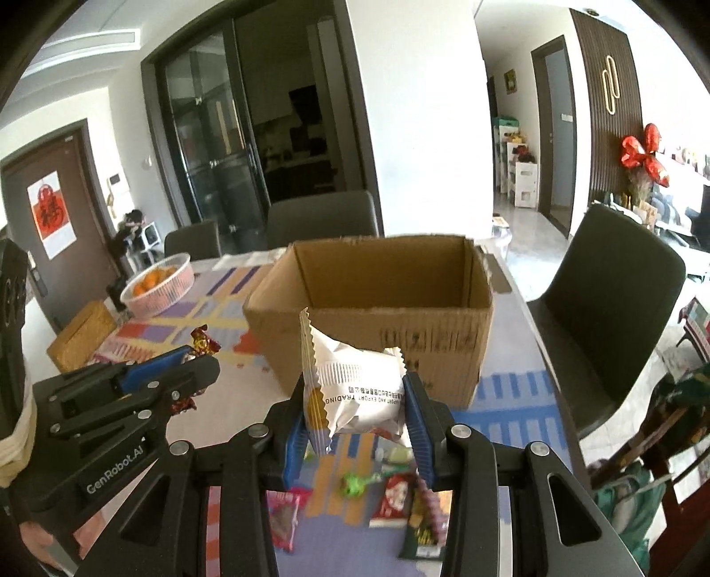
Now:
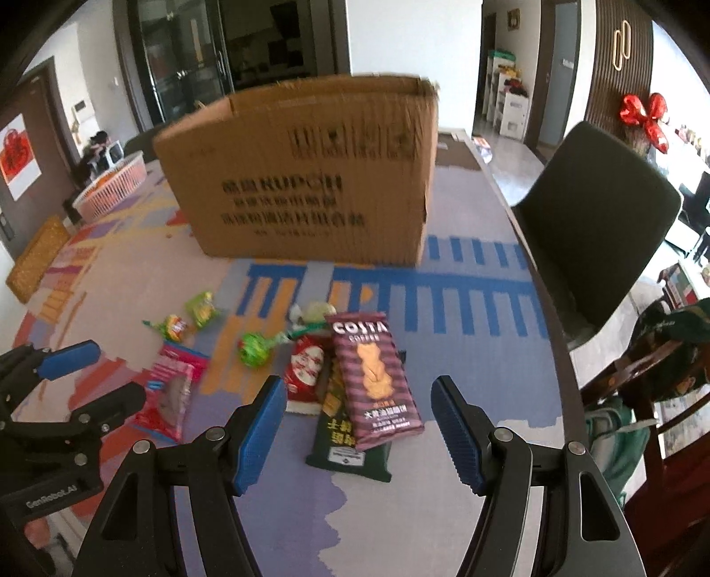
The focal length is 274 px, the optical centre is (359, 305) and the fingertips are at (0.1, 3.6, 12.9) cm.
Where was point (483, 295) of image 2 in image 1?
[519, 424]
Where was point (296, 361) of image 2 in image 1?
[389, 494]
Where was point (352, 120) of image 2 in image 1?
[431, 328]
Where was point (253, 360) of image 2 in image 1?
[354, 494]
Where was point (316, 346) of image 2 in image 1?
[403, 482]
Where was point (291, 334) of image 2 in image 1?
[383, 475]
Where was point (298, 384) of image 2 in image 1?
[391, 510]
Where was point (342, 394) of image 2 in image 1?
[423, 513]
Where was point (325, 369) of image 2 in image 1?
[409, 496]
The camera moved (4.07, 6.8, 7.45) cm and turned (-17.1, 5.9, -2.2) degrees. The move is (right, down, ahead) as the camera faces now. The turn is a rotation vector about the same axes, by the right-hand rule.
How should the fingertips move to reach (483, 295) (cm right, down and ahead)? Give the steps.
In image 1: (519, 424)
Lens distortion: too large to triangulate
Estimated depth: about 22.3 cm
Right of the camera: about 10.9 cm
Down from the camera: about -0.9 cm
Offset = (right, down, depth) - fingertips = (10.9, -0.9, 22.3) - (0.1, 3.6, 12.9) = (10.8, -4.5, 9.4) cm
Between the fingers? no
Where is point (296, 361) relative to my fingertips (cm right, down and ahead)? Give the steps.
In image 1: (389, 494)
Lens distortion: too large to triangulate
Estimated depth: about 17.6 cm
Right of the camera: about -4.2 cm
Down from the camera: about 3.7 cm
Offset = (right, down, depth) - fingertips = (-4.2, 3.7, 17.6) - (0.1, 3.6, 12.9) = (-4.3, 0.1, 4.7) cm
Between the fingers? no
